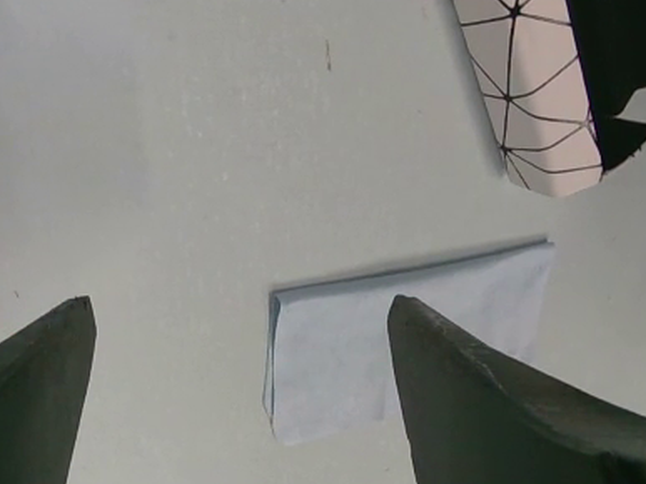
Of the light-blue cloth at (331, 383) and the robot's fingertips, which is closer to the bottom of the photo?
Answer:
The light-blue cloth at (331, 383) is nearer the bottom of the photo than the robot's fingertips.
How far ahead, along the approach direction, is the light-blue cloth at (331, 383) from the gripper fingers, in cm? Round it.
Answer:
4 cm in the pointing direction.
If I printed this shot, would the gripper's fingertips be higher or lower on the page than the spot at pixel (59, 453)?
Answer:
The gripper's fingertips are higher in the shot.
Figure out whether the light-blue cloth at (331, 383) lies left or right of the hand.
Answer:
Right, judging by the image.
